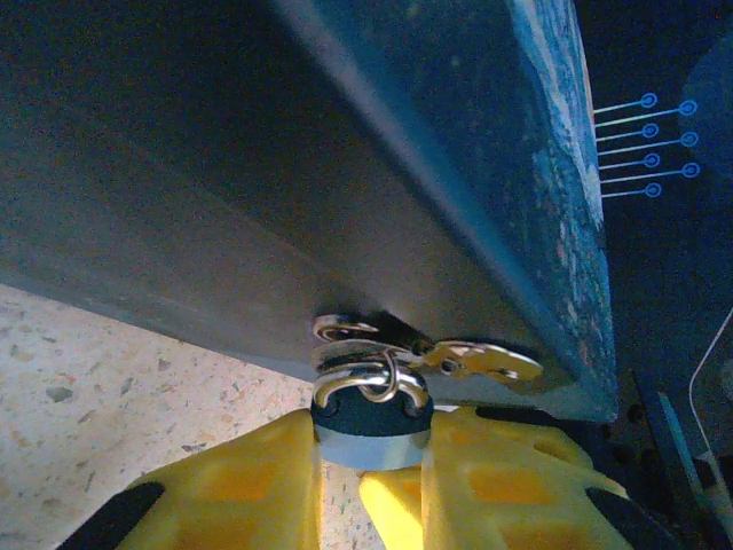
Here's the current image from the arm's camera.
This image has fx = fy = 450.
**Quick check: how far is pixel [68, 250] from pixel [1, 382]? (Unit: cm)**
about 3.2 centimetres

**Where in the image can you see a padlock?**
[371, 429]

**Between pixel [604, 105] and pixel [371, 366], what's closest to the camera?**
pixel [371, 366]

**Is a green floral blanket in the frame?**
no

